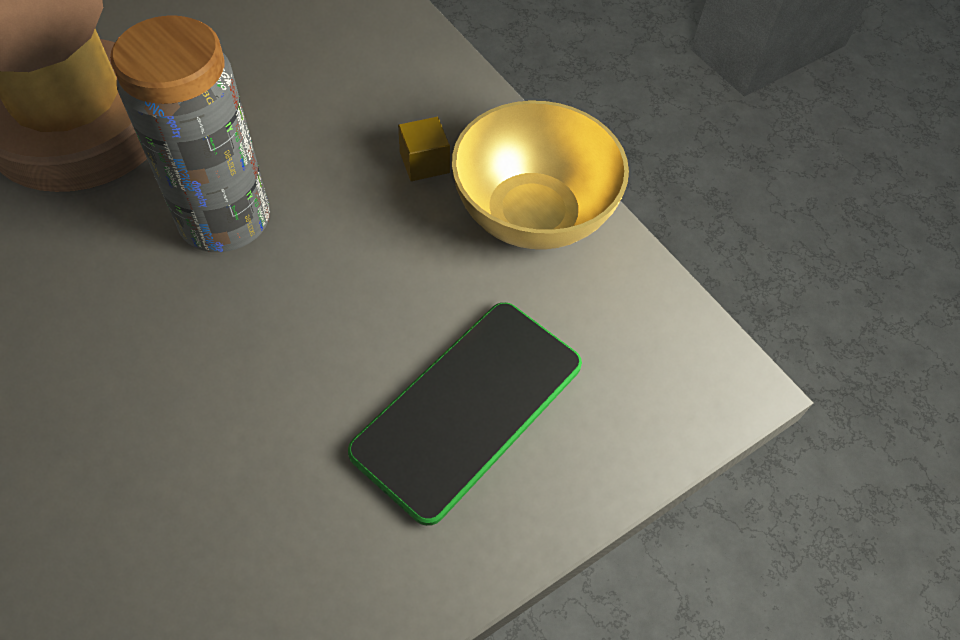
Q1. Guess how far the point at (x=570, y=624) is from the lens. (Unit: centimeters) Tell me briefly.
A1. Maybe 122.2 cm.

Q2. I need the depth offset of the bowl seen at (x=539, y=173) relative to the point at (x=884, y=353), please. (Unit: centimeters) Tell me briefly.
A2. Estimated -88.5 cm.

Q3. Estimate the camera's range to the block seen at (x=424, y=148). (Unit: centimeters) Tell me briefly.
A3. 58.4 cm from the camera.

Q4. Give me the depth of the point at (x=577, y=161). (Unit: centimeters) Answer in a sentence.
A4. The camera is 59.9 cm from the point at (x=577, y=161).

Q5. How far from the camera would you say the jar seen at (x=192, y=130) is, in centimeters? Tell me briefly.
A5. Approximately 46.5 cm.

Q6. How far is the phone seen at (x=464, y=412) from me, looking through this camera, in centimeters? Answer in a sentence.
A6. I'd estimate 50.0 cm.

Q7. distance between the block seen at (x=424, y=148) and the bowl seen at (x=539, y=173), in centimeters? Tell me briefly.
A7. Somewhere around 8.8 cm.

